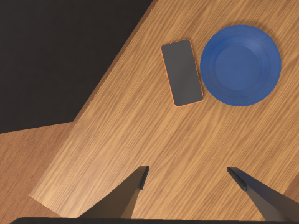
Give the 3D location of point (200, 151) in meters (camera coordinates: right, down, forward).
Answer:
(0.130, 0.099, 0.423)

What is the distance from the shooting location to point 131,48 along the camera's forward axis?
0.43 meters

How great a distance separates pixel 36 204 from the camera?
1138 mm

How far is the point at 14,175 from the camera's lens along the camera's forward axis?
1.15 metres

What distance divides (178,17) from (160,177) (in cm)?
40.1

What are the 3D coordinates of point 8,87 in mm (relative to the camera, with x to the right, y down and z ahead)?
(-411, -73, 561)

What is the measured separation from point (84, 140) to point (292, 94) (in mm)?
538

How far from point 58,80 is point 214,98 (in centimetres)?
62.1

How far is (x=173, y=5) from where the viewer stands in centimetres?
41.9

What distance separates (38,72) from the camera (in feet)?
2.04

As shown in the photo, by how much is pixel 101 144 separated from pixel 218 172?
0.31 m

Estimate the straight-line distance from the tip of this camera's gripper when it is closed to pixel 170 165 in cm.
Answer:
29.0

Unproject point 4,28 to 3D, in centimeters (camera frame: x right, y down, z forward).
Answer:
(-33.7, -19.7, 44.9)

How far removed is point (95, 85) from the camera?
105.5cm

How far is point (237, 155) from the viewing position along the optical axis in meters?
0.41

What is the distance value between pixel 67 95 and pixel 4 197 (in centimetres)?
82.3

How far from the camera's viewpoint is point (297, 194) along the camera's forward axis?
955 mm

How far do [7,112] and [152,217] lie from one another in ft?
1.86

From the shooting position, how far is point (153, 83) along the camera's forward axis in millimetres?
431
